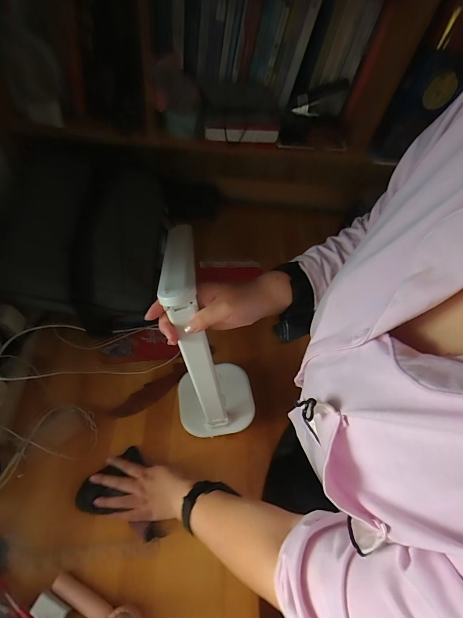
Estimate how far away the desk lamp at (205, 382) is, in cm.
48.4
